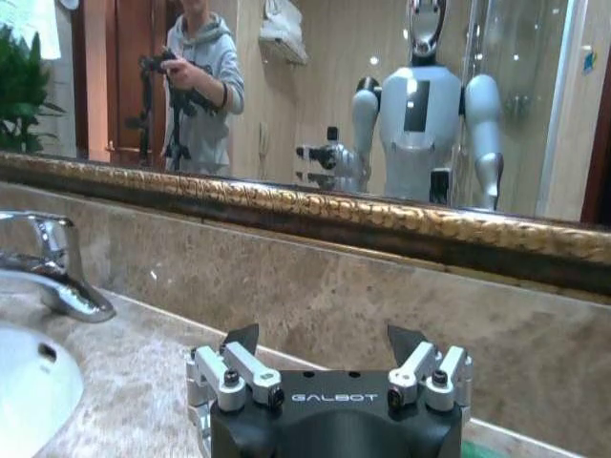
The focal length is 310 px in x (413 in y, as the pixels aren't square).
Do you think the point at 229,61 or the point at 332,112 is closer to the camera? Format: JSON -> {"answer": "point at 229,61"}
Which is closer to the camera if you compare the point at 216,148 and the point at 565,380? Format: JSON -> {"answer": "point at 565,380"}
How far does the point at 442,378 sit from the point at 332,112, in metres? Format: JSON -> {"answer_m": 2.81}
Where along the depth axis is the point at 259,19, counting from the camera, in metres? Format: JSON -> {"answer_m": 2.21}
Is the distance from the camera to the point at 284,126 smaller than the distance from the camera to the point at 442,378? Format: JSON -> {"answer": false}
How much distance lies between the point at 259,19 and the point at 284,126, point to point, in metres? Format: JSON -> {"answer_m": 0.70}
